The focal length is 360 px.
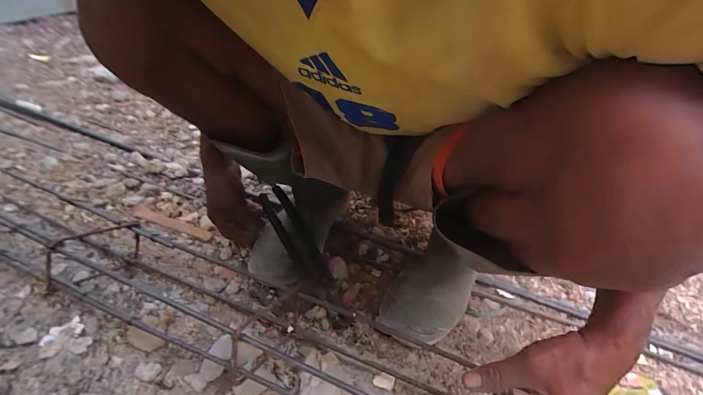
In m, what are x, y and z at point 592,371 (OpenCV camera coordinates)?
(0.200, 0.144, 0.298)

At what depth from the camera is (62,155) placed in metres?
0.683

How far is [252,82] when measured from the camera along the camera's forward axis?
0.347 meters

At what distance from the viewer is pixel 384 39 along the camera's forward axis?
0.195 m

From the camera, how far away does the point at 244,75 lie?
13.34 inches

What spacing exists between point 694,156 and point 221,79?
337mm

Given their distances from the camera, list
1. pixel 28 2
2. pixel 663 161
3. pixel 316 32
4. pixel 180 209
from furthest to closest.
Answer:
pixel 28 2 → pixel 180 209 → pixel 316 32 → pixel 663 161

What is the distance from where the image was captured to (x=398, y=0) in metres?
0.179

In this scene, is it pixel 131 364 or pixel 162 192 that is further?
pixel 162 192

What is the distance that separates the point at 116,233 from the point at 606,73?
653 millimetres

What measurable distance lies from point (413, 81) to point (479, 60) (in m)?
0.045

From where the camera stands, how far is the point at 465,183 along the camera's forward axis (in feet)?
1.090

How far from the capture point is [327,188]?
597mm

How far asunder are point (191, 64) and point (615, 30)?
12.21 inches

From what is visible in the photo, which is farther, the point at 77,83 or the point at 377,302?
the point at 77,83

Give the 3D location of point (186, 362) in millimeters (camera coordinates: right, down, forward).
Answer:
(-203, 203, 441)

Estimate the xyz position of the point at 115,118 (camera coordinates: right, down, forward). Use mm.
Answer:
(-538, -179, 816)

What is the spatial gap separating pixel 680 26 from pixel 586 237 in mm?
100

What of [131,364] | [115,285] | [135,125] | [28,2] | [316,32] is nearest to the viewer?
[316,32]

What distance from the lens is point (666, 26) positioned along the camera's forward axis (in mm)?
143

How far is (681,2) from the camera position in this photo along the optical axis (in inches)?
5.30

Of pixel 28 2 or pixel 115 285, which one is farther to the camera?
pixel 28 2

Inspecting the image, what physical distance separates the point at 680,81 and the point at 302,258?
0.466m
